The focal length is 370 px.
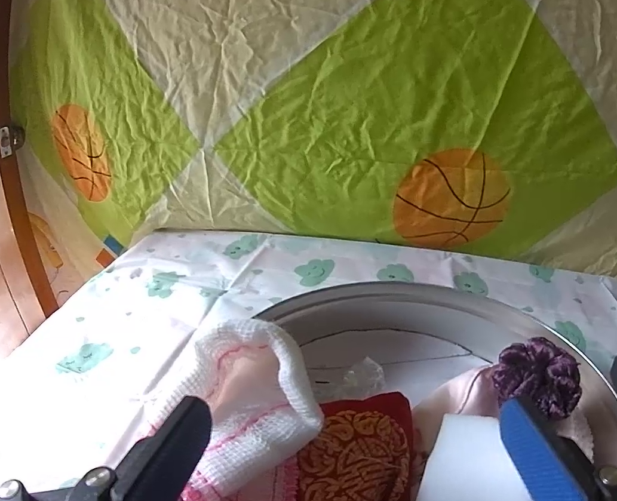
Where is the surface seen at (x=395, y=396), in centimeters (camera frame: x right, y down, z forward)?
(4.5, 7.7, 17.8)

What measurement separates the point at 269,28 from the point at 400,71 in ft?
0.521

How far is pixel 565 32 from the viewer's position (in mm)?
283

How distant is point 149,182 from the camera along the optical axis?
0.499 metres

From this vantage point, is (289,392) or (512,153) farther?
(512,153)

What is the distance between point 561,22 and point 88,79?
62.5 cm

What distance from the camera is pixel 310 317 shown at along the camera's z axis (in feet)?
0.927

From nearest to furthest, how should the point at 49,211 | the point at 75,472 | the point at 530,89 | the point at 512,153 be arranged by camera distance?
the point at 75,472, the point at 530,89, the point at 512,153, the point at 49,211

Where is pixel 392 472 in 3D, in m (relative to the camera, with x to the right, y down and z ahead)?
(0.037, 0.102, 0.144)

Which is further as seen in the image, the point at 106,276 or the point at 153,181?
the point at 153,181

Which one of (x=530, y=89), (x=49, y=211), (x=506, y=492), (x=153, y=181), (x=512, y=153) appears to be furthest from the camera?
(x=49, y=211)

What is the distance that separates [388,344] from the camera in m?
0.295

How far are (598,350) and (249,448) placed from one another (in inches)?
14.30

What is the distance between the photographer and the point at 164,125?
451 mm

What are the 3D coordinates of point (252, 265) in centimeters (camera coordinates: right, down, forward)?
(-7.0, 1.8, 45.8)

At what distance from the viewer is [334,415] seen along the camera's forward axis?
0.547ft

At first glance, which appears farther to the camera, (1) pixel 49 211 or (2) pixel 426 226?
(1) pixel 49 211

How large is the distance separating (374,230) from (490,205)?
0.155 meters

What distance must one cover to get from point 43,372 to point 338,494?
313mm

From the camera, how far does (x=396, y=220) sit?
1.491ft

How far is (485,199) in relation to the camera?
0.408 metres

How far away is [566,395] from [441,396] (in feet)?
0.263

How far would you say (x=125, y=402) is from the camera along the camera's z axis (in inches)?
9.99
